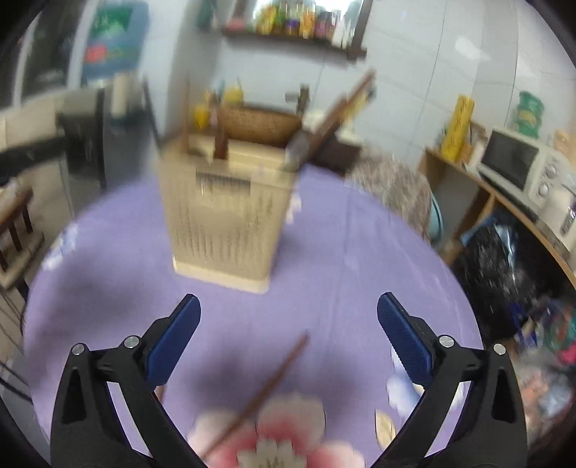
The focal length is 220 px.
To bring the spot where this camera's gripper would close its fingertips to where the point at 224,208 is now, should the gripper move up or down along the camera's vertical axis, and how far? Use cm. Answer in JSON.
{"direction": "up", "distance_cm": 5.9}

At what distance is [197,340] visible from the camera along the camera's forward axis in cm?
20.3

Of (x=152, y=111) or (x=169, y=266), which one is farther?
(x=152, y=111)

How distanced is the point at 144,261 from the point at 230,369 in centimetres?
19.0

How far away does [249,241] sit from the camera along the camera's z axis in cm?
22.9

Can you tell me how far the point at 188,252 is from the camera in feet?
0.819

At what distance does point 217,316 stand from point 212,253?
7.4 centimetres

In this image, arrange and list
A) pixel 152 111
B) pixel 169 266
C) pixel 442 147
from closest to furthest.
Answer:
pixel 169 266 → pixel 152 111 → pixel 442 147

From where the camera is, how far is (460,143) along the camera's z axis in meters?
0.800

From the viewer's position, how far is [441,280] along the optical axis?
14.51 inches

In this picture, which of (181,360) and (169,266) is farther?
(169,266)

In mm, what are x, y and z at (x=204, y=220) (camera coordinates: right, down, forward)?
(-87, -12, 216)

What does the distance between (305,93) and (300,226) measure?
85.0 cm

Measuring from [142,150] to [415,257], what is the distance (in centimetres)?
117.6

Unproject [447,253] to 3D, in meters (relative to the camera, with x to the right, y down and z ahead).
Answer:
(0.781, 0.103, 0.885)

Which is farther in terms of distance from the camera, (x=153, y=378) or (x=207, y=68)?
(x=207, y=68)

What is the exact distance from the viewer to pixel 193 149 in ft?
0.758

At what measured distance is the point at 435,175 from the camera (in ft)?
3.628

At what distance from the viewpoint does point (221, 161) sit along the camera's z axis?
0.237 meters

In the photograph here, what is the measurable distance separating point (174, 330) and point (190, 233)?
167 millimetres

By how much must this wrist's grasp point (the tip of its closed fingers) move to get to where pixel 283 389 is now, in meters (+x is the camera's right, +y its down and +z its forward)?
(-0.007, 0.121, 0.051)

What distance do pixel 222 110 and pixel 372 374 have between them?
3.003 feet

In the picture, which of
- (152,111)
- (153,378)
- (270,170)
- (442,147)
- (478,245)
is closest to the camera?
(153,378)

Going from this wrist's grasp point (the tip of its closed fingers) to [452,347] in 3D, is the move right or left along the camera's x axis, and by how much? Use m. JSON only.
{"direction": "right", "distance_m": 0.059}

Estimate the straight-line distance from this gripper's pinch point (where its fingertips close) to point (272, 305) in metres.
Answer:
0.148

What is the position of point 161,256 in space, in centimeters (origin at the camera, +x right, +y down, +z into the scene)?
(-18.3, 3.5, 27.8)

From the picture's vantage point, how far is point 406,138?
1047 millimetres
